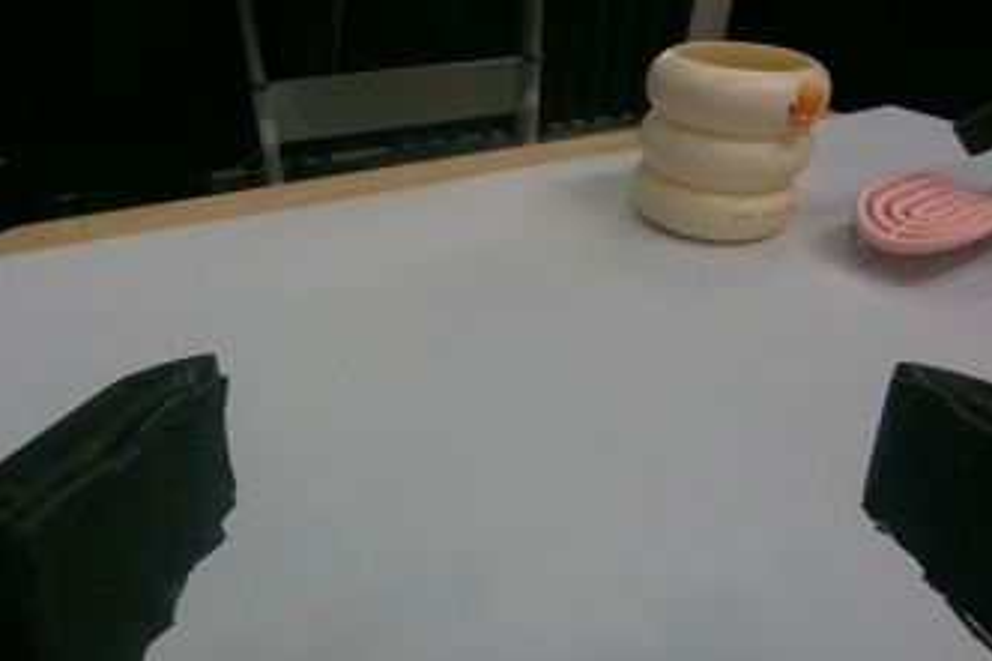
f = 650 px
1. is the cup at [739, 94] over 200 mm wide
Yes or no?
No
2. Range to the pink hairbrush at [927, 222]? Use mm.
About 360 mm
3. Report the depth value at the cup at [739, 94]. Use mm.
About 345 mm
